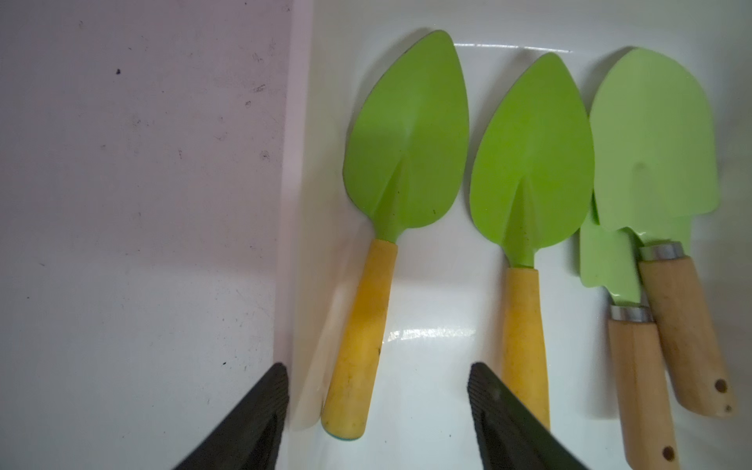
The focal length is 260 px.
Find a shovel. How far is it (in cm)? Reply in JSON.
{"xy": [405, 154], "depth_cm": 15.3}
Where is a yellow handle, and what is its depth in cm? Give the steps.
Location: (351, 387)
Opposite edges: (343, 335), (381, 343)
Size in pixels = √((381 − 343)² + (343 − 335)²) = 39 px
Actual size ≈ 2.1 cm
Distance = focal length × actual size / size in pixels = 260 × 2.1 / 39 = 14.0 cm
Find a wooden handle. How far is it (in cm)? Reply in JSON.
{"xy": [648, 438], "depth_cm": 14.4}
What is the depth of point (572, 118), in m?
0.148
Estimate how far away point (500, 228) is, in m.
0.159
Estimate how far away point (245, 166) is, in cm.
16.5
